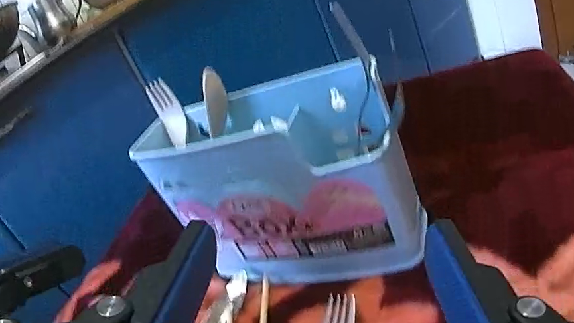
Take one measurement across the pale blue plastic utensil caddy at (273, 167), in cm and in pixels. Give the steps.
Physical span ~ 15.6 cm
Endpoints: (250, 88), (306, 281)
Apparent span = sqrt((306 - 250)**2 + (281 - 88)**2) = 201 px
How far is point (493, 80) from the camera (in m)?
0.45
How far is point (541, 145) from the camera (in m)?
0.33
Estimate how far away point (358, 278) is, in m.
0.29
